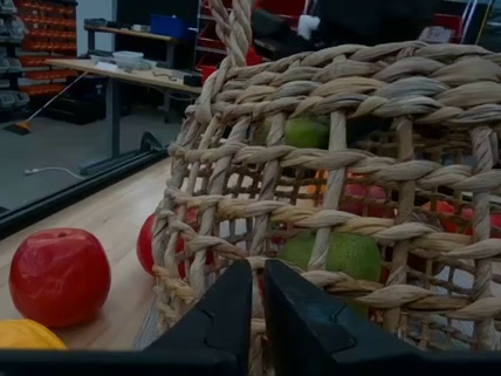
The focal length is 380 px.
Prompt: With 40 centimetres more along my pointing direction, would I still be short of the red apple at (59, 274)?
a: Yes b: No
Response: b

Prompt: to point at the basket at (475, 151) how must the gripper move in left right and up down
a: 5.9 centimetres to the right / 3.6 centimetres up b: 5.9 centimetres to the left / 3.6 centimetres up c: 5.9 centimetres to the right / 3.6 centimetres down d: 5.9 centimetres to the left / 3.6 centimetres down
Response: a

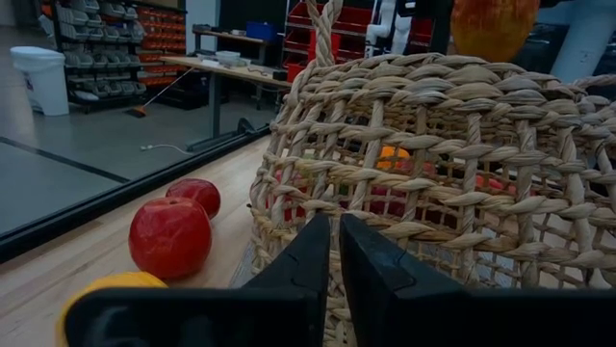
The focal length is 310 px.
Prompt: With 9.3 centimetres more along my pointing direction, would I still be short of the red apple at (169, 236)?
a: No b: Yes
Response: b

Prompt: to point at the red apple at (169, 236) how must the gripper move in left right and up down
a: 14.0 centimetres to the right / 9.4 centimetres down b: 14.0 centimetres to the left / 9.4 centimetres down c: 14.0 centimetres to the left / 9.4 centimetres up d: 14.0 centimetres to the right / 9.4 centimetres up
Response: b

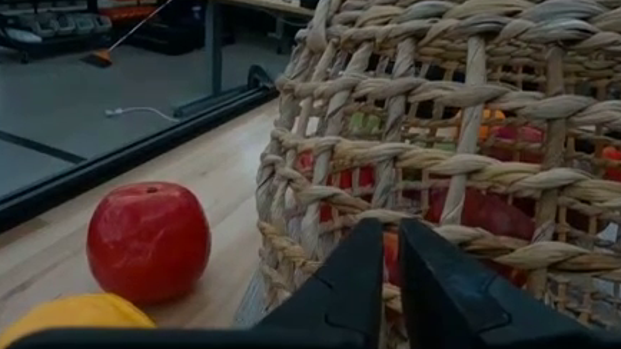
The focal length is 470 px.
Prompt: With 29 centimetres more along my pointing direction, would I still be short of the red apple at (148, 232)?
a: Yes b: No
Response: b

